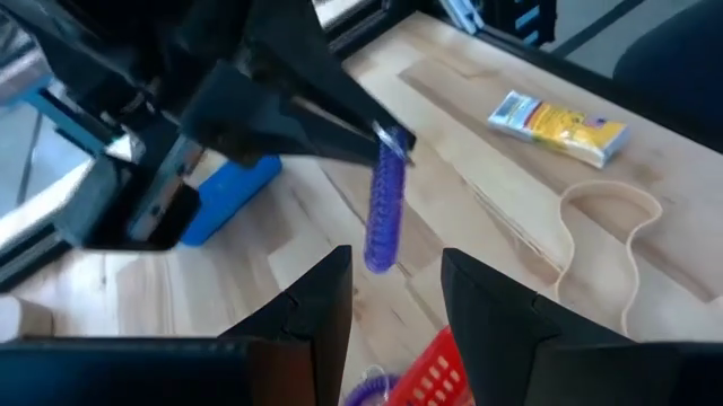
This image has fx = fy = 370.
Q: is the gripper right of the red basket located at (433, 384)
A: no
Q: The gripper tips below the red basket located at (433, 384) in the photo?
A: no
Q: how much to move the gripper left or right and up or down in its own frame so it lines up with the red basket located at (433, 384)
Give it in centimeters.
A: right by 2.8; down by 10.5
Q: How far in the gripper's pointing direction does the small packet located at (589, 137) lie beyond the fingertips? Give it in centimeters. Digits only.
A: 16.9
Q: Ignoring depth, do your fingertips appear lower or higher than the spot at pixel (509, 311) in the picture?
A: higher
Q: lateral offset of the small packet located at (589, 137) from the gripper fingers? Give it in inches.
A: right by 6.0
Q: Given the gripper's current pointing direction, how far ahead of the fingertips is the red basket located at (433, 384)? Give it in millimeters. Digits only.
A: 58
